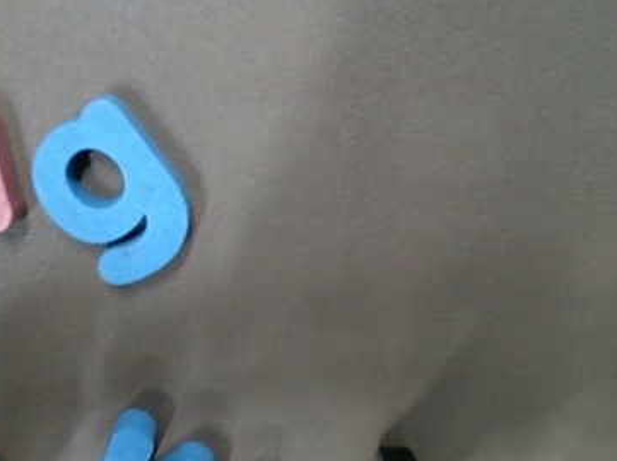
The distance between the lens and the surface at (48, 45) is 119 mm.
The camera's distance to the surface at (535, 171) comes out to 135 mm.
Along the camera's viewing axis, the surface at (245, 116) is 127 mm out.
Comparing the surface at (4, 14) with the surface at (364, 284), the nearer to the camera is the surface at (4, 14).
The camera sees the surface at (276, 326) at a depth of 137 mm.
